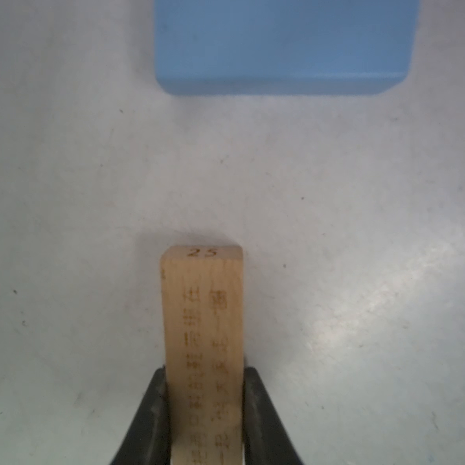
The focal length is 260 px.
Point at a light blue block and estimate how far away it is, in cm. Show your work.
Position in the image: (285, 43)
Edges: (154, 44), (412, 44)
Span in pixels = 412 - 154 = 258 px
Actual span ~ 5.8 cm
Distance = focal length * actual span / span in pixels = 260 * 5.8 / 258 = 5.8 cm
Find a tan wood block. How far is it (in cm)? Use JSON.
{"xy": [203, 312], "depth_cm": 7.5}
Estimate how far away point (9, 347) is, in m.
0.101
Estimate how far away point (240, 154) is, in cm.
7.8
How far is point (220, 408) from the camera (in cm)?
7.9
